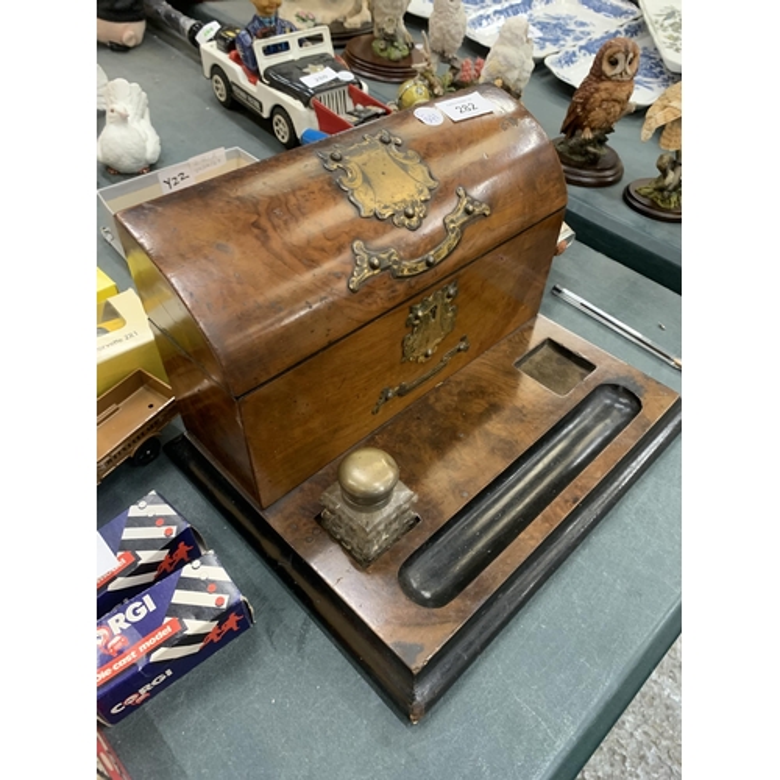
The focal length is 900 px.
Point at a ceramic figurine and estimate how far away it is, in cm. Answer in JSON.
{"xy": [598, 116], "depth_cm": 90.5}
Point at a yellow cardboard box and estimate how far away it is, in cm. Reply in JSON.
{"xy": [124, 340], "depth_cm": 70.3}
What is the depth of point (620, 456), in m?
0.697
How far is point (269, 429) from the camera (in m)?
0.611
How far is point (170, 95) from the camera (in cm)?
113.8
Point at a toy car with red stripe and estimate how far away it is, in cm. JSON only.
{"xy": [290, 83], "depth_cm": 97.1}
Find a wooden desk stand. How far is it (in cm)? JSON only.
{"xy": [448, 484], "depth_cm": 67.1}
